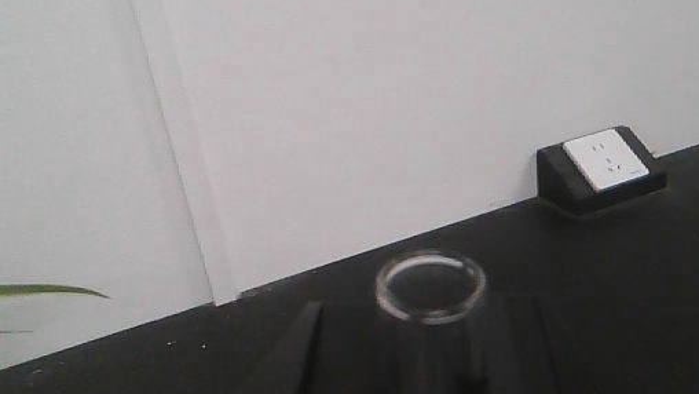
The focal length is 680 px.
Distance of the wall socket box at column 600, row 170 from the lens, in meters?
0.902 meters
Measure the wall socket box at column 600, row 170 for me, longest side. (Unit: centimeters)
15.9 centimeters
